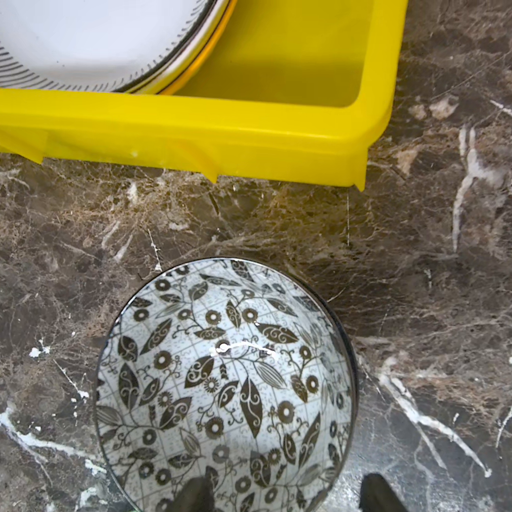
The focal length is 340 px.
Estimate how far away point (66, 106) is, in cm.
15.5
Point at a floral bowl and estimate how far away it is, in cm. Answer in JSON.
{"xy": [227, 371], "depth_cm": 19.5}
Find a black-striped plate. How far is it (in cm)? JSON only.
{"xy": [55, 45], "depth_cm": 23.7}
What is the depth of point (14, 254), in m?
0.28
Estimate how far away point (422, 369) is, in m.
0.21
